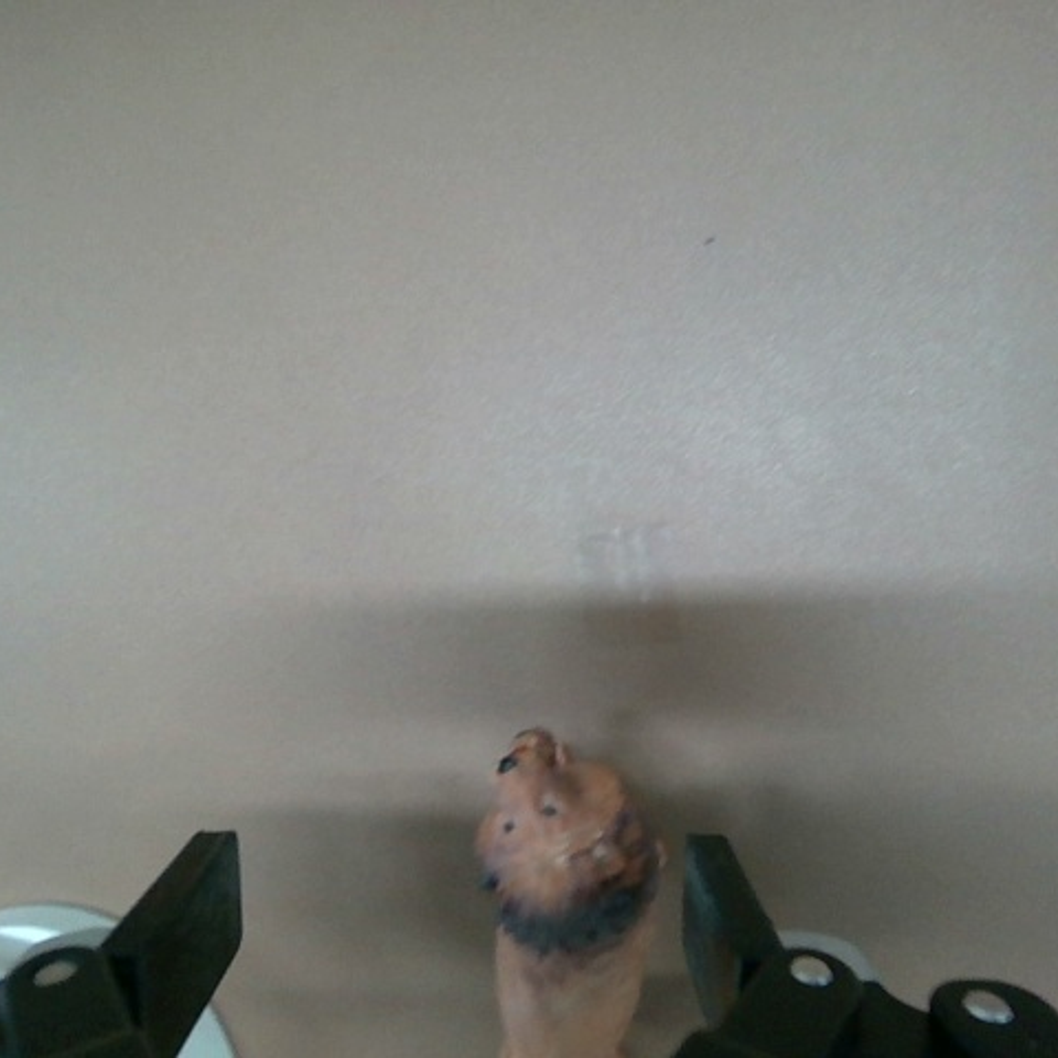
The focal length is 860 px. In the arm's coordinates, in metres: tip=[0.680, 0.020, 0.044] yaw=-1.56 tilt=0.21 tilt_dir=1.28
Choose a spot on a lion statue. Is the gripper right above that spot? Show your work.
Lion statue: pixel (565, 882)
Going straight down, the gripper lands at: (520, 772)
Offset right in the picture: about 0.021 m
Offset up in the picture: about 0.001 m
Picture right, in the arm's axes = (cos(yaw), sin(yaw)) = (cos(-1.56), sin(-1.56)) = (0.011, -1.000)
Picture up, in the arm's axes = (-sin(yaw), cos(yaw)) = (1.000, 0.011)
Move = offset right * picture right + offset up * picture up = 0.021 * (0.011, -1.000) + 0.001 * (1.000, 0.011) = (0.001, -0.021) m
Target = tip + move = (0.680, 0.020) + (0.001, -0.021) = (0.681, -0.001) m
Length of the move = sqrt(0.001^2 + (-0.021)^2) = 0.021 m
Lined up (within 0.02 m)? 0.021 >= 0.02, so no
